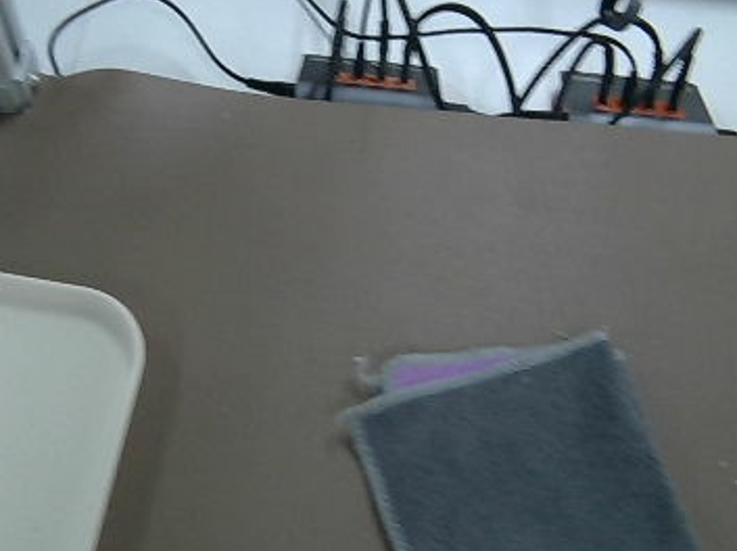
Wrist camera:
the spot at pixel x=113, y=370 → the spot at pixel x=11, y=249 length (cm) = 8
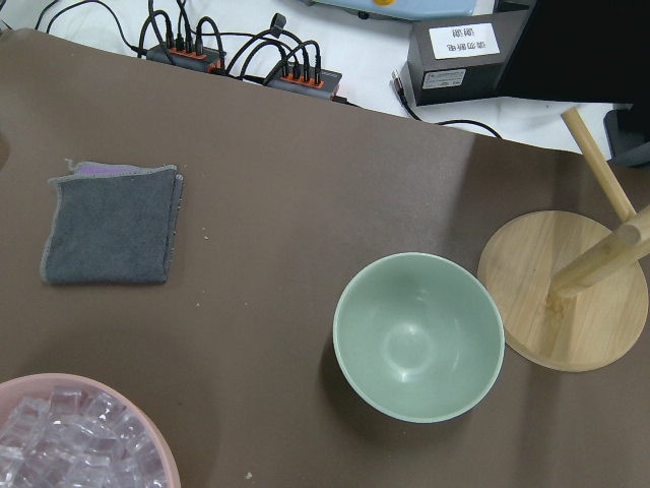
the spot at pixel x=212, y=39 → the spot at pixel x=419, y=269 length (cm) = 48
